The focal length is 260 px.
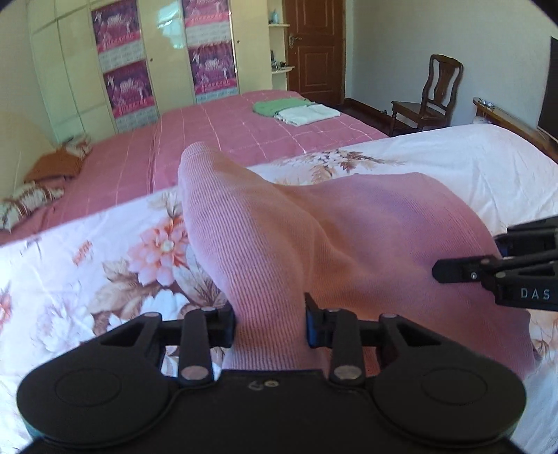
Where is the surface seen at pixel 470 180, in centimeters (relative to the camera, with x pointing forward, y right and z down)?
(31.5, 31.2, -8.9)

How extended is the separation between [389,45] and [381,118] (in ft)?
2.925

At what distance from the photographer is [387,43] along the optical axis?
78.84 inches

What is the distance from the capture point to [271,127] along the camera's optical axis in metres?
1.108

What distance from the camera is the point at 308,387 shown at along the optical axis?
0.055 meters

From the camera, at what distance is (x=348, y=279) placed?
16.7 centimetres

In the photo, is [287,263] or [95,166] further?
[95,166]

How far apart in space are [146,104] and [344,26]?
8.077 feet

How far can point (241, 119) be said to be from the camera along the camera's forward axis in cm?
123.6

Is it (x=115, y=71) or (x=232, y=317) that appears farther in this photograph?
(x=115, y=71)

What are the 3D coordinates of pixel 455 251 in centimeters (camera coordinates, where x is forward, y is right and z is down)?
(16.0, 13.8, 1.1)

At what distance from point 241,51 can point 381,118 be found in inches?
67.73

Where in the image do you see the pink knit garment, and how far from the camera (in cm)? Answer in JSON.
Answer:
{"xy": [314, 244], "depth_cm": 16.8}

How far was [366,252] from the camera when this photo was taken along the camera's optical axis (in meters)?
0.184

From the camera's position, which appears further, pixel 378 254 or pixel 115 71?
pixel 115 71

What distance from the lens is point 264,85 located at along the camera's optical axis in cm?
213.0

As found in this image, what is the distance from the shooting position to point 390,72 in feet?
7.211

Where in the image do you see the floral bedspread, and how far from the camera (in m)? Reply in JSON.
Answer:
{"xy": [87, 262], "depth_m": 0.247}

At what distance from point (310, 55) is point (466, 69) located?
1.741 metres
